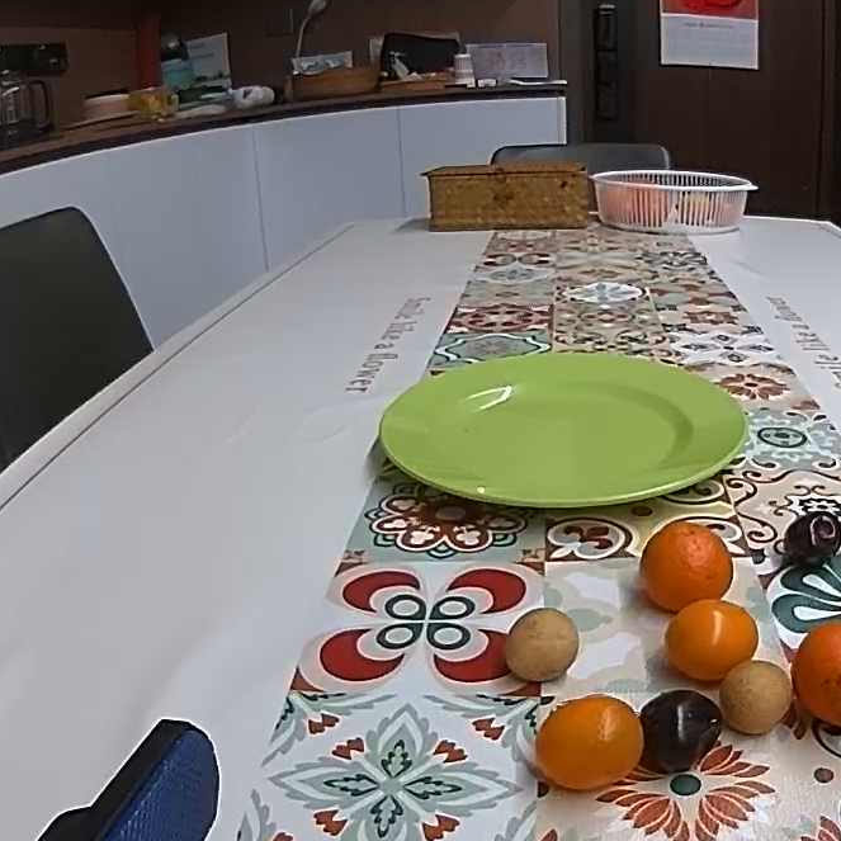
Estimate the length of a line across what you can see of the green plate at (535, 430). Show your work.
True size ≈ 21.4 cm
Edges: (381, 430), (745, 430)
Size in pixels = 745 − 381 = 364 px
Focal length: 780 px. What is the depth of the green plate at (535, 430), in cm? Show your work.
Depth = focal length × true size ÷ size in pixels = 780 × 21.4 ÷ 364 = 45.9 cm
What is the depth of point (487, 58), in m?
2.052
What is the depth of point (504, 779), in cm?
25.3
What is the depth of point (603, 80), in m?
2.285
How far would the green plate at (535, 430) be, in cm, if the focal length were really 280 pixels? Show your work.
Depth = focal length × true size ÷ size in pixels = 280 × 21.4 ÷ 364 = 16.5 cm
